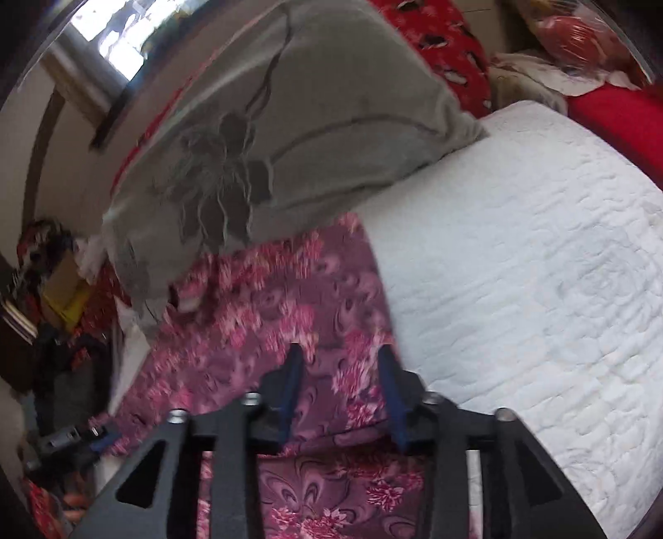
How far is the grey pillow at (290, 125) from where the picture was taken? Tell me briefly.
About 8.5 in.
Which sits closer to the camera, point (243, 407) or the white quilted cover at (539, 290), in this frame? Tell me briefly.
Point (243, 407), it seems.
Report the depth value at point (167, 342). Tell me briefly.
Estimated at 11.9 in.
